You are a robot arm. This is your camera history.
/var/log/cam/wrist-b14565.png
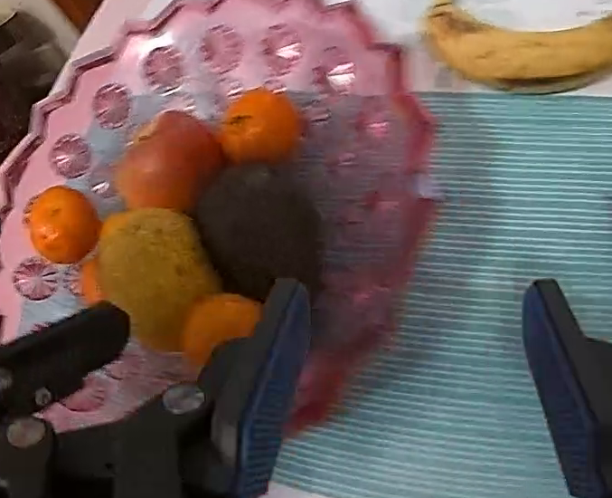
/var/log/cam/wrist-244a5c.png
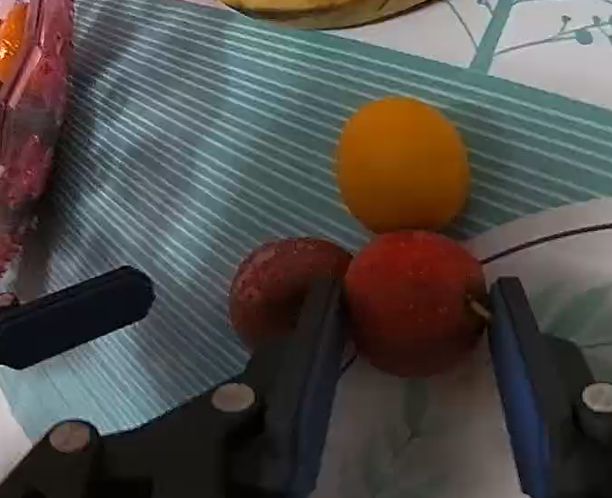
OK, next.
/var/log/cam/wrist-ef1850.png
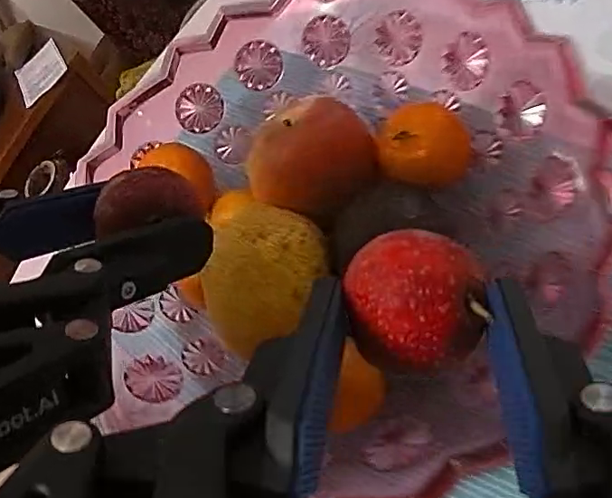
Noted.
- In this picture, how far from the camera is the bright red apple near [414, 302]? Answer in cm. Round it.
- 11 centimetres
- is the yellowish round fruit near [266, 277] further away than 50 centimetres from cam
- no
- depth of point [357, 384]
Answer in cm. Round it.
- 21 centimetres
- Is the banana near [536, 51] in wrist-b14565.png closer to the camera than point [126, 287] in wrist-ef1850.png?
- no
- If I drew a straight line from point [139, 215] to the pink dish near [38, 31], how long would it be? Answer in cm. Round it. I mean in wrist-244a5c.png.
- 8 centimetres
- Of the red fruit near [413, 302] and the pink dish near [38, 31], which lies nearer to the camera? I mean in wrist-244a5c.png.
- the red fruit
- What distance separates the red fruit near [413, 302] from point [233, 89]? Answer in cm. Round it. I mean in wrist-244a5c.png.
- 12 centimetres
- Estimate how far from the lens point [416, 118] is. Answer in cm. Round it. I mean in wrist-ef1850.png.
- 25 centimetres
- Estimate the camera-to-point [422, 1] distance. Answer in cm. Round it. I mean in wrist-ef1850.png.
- 26 centimetres
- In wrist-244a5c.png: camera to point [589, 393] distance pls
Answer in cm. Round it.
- 8 centimetres
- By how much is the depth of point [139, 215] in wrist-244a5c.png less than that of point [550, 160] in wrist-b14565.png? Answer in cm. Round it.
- 5 centimetres
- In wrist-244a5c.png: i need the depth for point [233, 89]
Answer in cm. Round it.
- 20 centimetres
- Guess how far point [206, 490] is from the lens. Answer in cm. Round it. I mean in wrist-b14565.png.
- 7 centimetres
